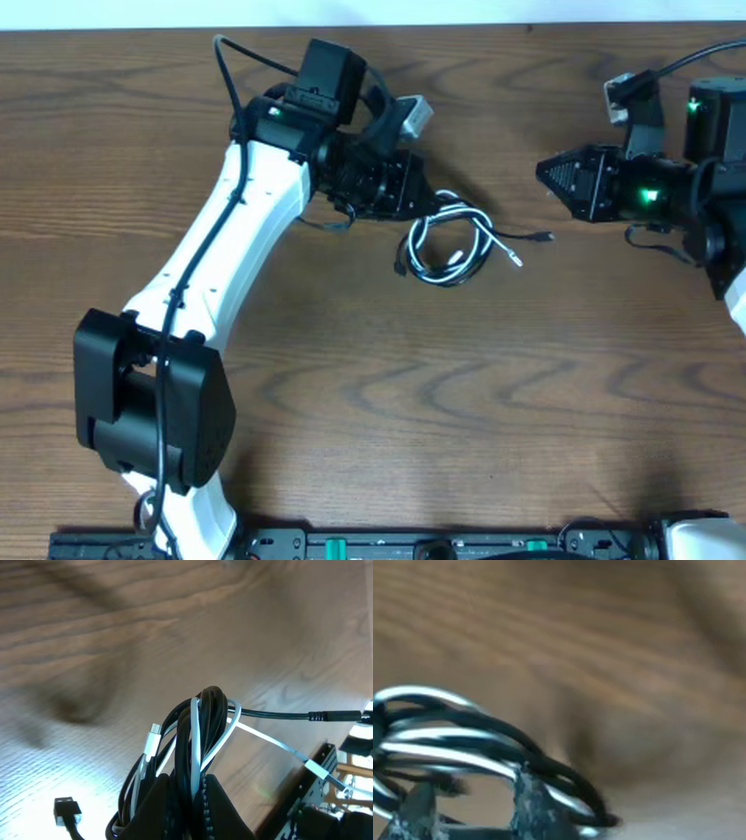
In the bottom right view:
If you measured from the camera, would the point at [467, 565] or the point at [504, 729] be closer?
point at [504, 729]
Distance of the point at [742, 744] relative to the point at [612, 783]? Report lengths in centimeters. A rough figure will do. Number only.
8
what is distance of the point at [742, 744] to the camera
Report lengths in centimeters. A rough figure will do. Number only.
32
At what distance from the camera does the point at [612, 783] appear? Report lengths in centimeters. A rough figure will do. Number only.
35
